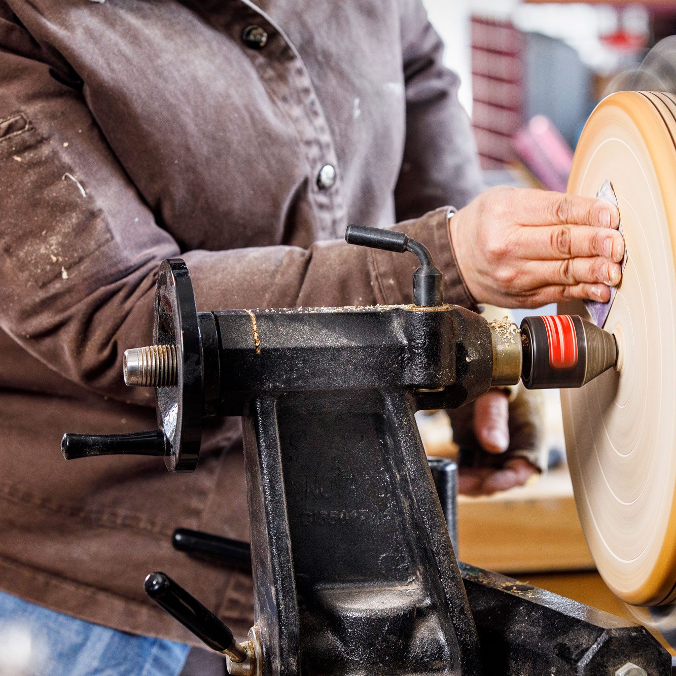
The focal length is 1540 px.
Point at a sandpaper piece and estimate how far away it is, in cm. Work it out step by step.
Pixel: (595, 305)
Opposite edges: (600, 326), (609, 182)
Span in the image = √((609 - 600)² + (326 - 182)²) = 144 px
Actual span ≈ 11.2 cm
Depth = focal length × actual span / span in the image = 1540 × 11.2 / 144 = 119.8 cm
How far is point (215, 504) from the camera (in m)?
1.41
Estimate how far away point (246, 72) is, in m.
1.35
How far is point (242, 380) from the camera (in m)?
1.02
